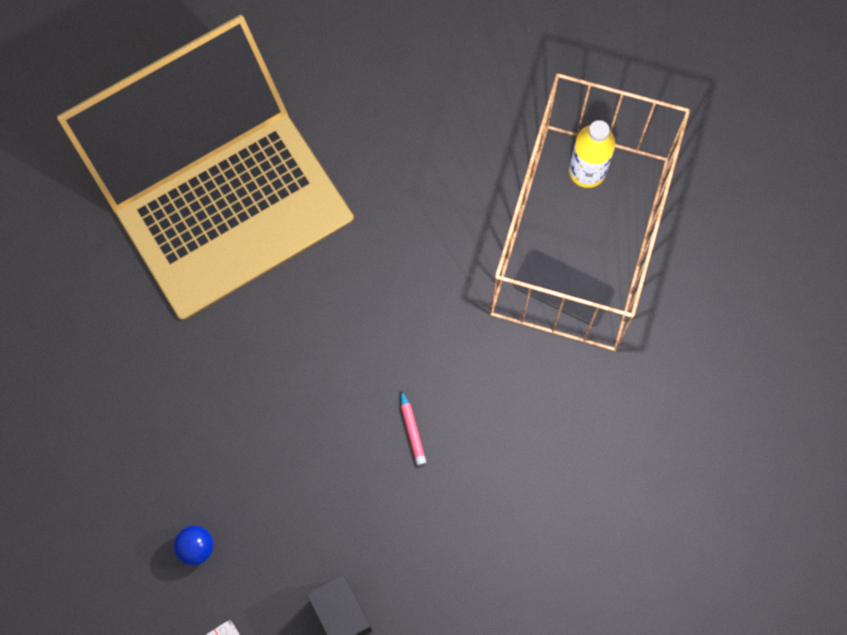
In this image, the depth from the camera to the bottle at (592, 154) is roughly 216 cm.
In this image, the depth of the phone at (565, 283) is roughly 222 cm.
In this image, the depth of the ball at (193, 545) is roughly 206 cm.
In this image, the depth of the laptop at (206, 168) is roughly 228 cm.
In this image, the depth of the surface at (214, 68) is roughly 219 cm.
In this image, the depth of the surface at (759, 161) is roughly 229 cm.
